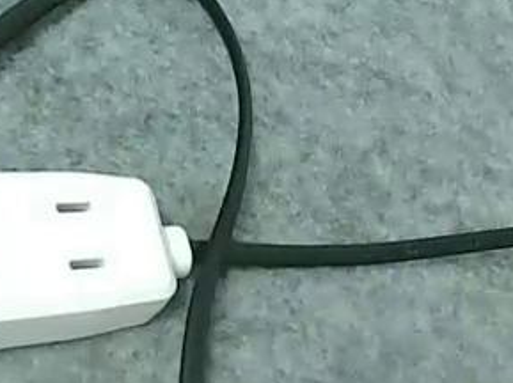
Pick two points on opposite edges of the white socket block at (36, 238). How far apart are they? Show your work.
Real size ≈ 3.2 cm
Opposite edges: (28, 172), (49, 341)
Size in pixels = √((49 − 28)² + (341 − 172)²) = 170 px
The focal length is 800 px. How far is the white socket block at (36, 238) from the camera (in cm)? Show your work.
Depth = focal length × real size ÷ size in pixels = 800 × 3.2 ÷ 170 = 15.1 cm
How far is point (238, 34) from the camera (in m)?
0.212
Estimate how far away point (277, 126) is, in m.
0.207
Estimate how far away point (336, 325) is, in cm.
19.4
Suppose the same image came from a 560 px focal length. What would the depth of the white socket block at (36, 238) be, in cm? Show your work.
Depth = focal length × real size ÷ size in pixels = 560 × 3.2 ÷ 170 = 10.5 cm
